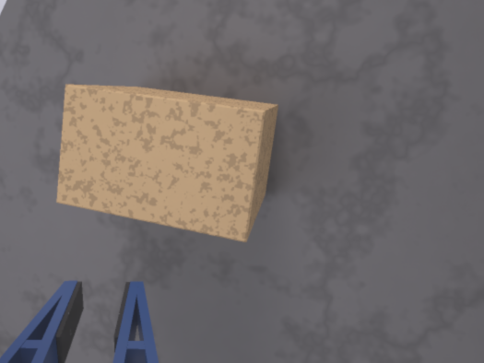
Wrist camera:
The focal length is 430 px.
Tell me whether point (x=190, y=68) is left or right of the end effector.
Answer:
right
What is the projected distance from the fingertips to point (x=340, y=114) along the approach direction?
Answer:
151 mm
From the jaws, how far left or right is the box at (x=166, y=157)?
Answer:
right: 11 mm
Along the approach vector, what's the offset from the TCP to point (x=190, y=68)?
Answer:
179 mm
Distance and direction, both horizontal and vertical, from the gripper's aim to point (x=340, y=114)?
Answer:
right: 109 mm, up: 9 mm
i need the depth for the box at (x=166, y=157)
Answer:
183 mm
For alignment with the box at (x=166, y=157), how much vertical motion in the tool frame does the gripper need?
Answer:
up: 6 mm
